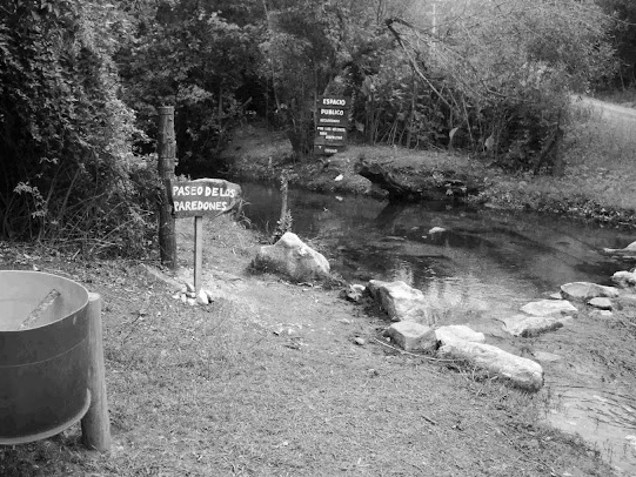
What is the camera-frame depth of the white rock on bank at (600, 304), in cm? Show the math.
Opposite edges: (587, 301), (613, 305)
Physical size across the view ≈ 32.2 cm
Size in the image = sqrt((613 - 587)^2 + (305 - 301)^2) = 26 px
Focal length ≈ 660 px
Distance from the camera = focal length * physical size / size in the image = 660 * 32.2 / 26 = 817.4 cm
